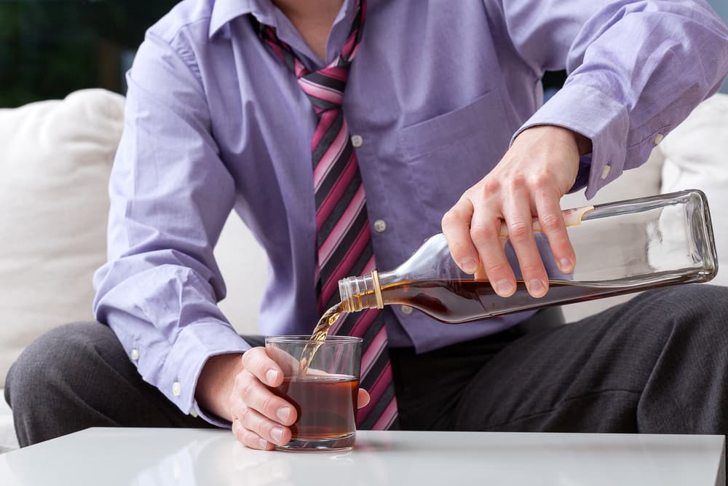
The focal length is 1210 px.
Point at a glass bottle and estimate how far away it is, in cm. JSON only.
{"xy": [595, 274], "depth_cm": 93.3}
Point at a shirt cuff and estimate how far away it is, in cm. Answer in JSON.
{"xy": [591, 126], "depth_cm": 100.3}
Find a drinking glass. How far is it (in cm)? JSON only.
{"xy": [319, 388], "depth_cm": 93.4}
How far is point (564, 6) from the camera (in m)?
1.238
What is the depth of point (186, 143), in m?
1.347
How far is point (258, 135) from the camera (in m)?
1.394
